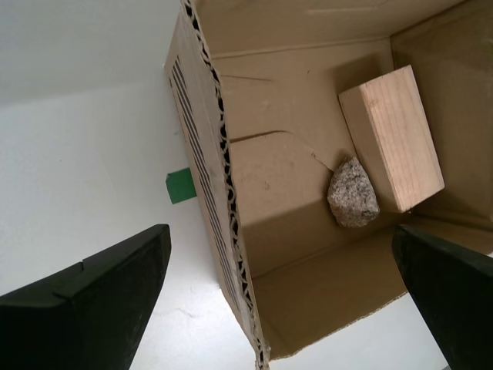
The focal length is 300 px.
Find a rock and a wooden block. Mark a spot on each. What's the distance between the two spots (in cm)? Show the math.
Rock: at (351, 196), depth: about 28.3 cm
Wooden block: at (384, 112), depth: about 26.6 cm
Difference across the image: about 7.9 cm
Depth difference = 28.3 - 26.6 = 1.7 cm
Total distance = sqrt(difference across the image^2 + depth difference^2) = sqrt(7.9^2 + 1.7^2) = 8.1 cm
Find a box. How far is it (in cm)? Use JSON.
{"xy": [259, 71], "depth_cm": 26.3}
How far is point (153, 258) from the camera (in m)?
0.091
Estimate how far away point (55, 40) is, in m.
0.215
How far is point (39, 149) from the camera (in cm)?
21.7
